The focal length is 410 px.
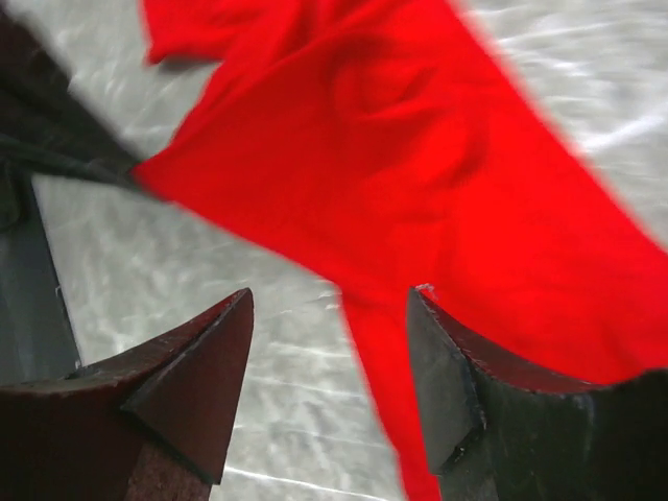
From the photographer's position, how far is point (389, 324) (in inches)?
11.47

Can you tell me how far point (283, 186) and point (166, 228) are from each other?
0.429 feet

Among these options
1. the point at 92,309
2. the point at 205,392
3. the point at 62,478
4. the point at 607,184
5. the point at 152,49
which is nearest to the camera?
the point at 62,478

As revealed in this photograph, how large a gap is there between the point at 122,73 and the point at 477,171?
0.323 meters

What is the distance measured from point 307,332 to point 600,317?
0.651ft

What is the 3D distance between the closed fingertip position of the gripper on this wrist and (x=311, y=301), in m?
0.167

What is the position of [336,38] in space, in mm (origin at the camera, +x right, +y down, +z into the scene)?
(-4, -143, 278)

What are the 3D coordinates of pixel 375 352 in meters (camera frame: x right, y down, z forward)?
(0.024, 0.075, 0.295)

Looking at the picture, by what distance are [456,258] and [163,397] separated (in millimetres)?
229

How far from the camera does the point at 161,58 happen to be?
346 mm

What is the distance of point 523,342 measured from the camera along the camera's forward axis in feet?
0.869

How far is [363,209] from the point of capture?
292 millimetres

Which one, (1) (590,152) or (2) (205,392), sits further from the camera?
(1) (590,152)

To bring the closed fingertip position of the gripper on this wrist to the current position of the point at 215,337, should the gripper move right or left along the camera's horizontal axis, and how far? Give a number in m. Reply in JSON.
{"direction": "left", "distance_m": 0.027}

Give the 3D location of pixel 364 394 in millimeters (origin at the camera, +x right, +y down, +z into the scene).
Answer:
(17, 107, 302)

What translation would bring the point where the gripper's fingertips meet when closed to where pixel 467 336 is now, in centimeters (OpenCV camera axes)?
(3.5, 0.3, -5.1)

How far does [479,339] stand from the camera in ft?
0.317

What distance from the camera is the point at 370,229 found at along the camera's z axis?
0.292 metres

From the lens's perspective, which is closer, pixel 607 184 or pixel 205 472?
pixel 205 472

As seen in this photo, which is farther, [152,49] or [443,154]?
[152,49]

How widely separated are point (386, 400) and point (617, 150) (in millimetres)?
223

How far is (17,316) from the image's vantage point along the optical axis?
0.404m

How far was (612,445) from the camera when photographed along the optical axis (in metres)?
0.040

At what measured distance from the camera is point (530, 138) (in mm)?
260

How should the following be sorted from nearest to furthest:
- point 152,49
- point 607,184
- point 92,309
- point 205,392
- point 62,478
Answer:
point 62,478, point 205,392, point 607,184, point 152,49, point 92,309

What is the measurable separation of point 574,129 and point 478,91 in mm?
65

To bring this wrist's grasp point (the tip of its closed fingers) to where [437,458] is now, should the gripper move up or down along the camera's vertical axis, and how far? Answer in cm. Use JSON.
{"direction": "down", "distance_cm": 3.2}
